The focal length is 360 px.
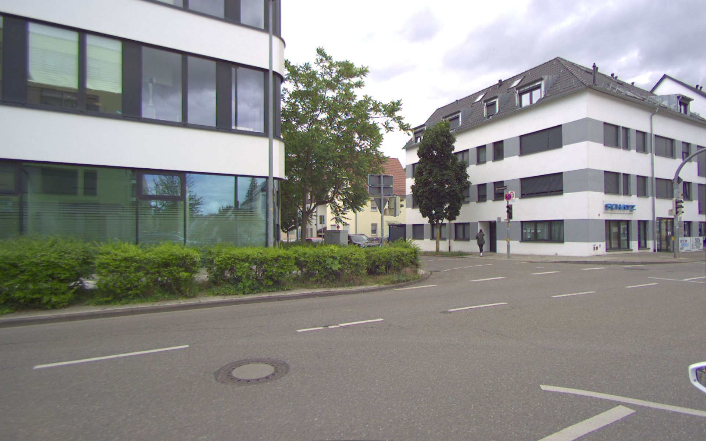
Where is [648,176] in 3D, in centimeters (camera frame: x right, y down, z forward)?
(1927, -294, 2384)

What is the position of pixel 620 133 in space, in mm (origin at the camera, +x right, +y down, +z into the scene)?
(16558, -5361, 22625)

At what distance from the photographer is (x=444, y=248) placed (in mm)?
26652

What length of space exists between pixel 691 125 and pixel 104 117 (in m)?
36.9

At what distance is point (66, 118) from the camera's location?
1023 centimetres

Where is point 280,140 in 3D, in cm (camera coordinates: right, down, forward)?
(-285, -300, 1362)

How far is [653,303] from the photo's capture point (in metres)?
7.02

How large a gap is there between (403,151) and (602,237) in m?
18.5

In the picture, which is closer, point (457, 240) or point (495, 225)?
point (495, 225)

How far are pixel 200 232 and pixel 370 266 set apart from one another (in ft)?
18.9

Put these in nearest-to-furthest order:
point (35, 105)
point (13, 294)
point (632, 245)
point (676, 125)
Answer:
point (13, 294)
point (35, 105)
point (632, 245)
point (676, 125)

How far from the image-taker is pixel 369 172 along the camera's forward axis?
56.3 feet

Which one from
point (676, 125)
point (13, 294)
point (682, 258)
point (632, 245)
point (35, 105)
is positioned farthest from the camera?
point (676, 125)

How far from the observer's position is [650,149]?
24.2m

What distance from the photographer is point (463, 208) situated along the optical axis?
28458 mm

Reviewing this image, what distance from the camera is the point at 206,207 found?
12.2 metres

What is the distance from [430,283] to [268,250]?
15.2 ft

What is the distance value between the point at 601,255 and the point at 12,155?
77.1ft

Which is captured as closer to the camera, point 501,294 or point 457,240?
point 501,294

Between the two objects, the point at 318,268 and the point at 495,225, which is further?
the point at 495,225

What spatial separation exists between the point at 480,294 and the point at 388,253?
3.74 meters

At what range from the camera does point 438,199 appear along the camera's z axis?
1041 inches

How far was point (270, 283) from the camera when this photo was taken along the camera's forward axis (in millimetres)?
9473
